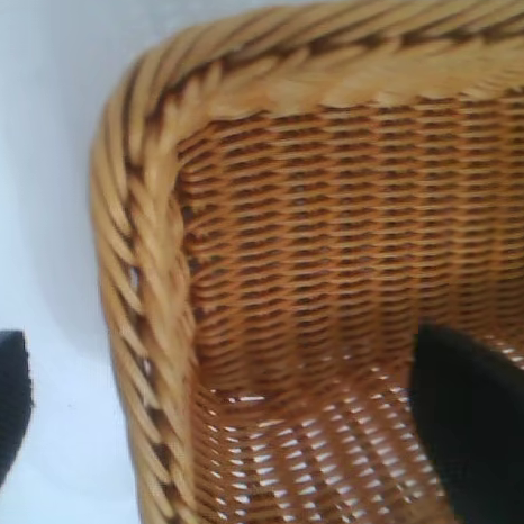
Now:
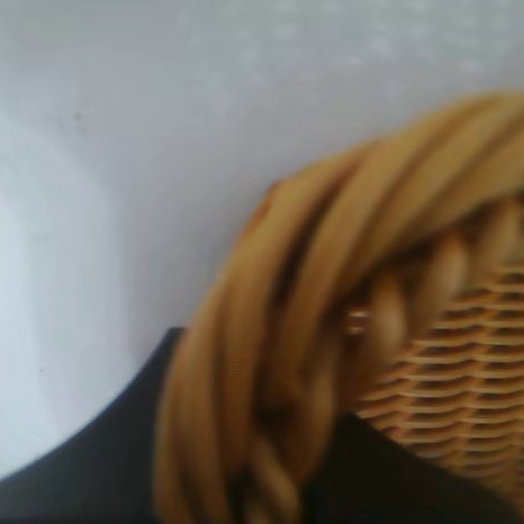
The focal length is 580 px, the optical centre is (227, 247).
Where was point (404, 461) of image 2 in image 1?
on the gripper
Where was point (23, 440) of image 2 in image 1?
[16, 324]
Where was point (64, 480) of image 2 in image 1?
on the gripper
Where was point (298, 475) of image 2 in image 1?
on the gripper
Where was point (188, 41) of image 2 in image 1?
[114, 27]
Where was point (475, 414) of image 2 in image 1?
[340, 285]
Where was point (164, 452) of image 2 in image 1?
on the gripper
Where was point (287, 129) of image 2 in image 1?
hidden
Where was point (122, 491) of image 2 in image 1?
on the gripper
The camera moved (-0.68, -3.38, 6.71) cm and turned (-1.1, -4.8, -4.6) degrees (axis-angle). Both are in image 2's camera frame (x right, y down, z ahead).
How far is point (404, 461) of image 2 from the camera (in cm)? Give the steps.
Match in image 1: it moves with the camera, so can't triangulate
Depth ≈ 6.9 cm
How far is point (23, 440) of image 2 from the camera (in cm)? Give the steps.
Match in image 1: (16, 324)
Lens distortion: small
Without the rotation = (16, 324) rotated by (1.1, 4.8, 4.6) degrees = (65, 296)
Shift in y = 296 - 440 = -144 px
Pixels from centre = 296 - 247 = 49 px
Depth = (focal length · move down - pixels from centre · move ahead) / shift = (580 · (-3.38) - 49 · 6.71) / (-144) = (-1960.4 - 328.79) / (-144) = -2289.19 / (-144) = 15.9 cm
